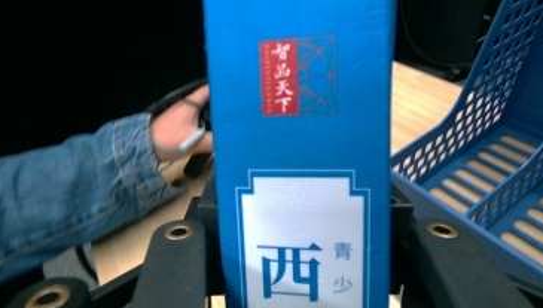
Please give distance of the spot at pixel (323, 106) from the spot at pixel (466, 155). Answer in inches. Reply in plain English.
About 17.5 in apart.
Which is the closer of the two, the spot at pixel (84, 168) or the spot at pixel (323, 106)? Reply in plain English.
Pretty sure it's the spot at pixel (323, 106).
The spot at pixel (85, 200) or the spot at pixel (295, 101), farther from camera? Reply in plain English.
The spot at pixel (85, 200) is further away.
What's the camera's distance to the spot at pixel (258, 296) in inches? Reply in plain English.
Estimated at 2.8 in.
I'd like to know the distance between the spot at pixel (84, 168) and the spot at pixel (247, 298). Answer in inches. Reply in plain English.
Around 13.7 in.
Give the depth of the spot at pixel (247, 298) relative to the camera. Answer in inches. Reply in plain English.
It's 2.8 in away.
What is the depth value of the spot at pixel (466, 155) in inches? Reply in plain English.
17.0 in.
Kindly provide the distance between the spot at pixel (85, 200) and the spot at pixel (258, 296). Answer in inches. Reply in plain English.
Close to 13.9 in.
